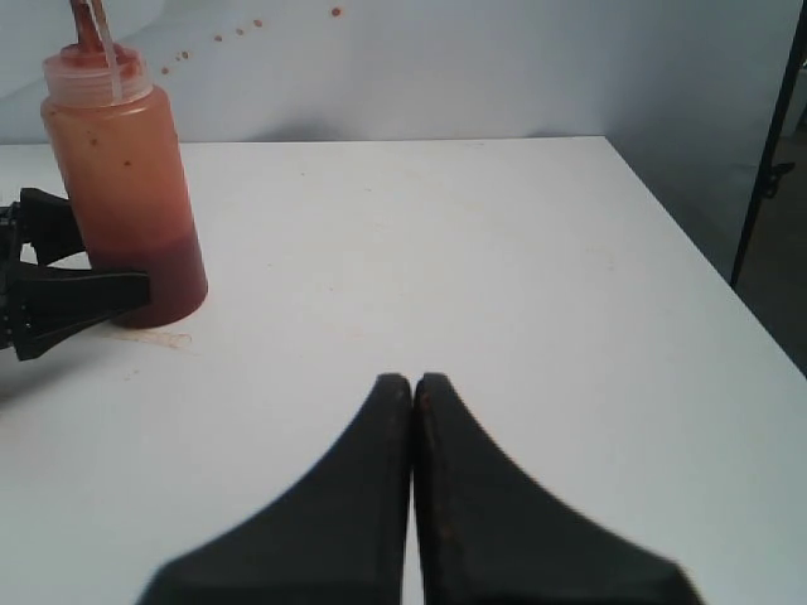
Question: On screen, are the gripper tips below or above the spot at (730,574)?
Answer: above

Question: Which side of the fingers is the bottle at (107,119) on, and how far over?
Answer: 16.2 centimeters left

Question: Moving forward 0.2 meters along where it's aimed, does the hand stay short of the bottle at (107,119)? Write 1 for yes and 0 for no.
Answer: 1

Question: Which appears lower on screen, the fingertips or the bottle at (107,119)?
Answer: the fingertips

